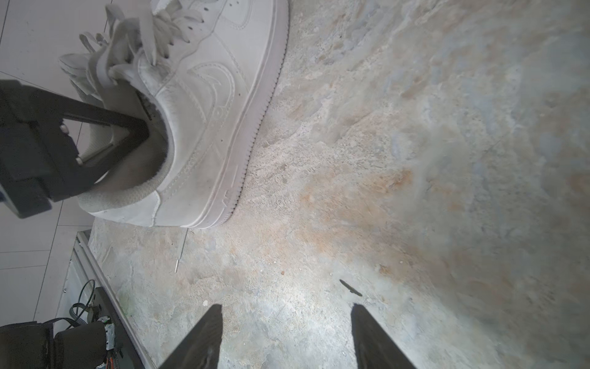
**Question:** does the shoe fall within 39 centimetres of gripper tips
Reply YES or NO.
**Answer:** YES

